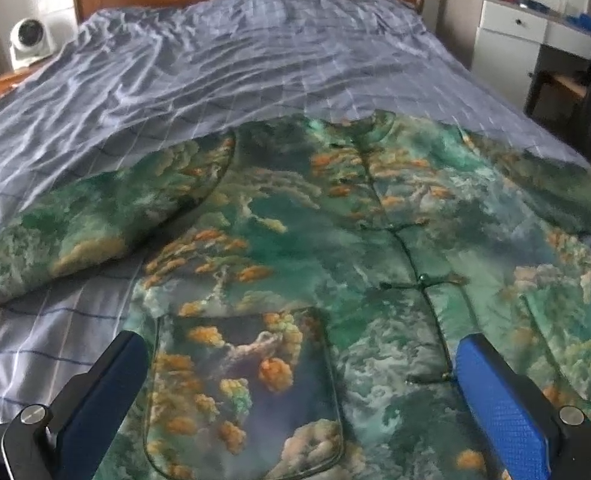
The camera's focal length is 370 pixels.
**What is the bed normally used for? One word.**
Sleeping

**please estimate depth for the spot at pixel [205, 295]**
12.7 in

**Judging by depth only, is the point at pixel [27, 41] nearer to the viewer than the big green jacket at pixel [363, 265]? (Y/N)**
N

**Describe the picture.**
A green jacket with an orange and cream cloud-like print is spread out on a bed with a bluish-grey cover, with two blue-padded gripper fingers in the foreground.

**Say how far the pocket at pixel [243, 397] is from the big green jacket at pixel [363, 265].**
6.6 in

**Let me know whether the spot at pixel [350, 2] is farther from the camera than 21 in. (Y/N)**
Y

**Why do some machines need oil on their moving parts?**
Oil reduces friction and wear between the parts.

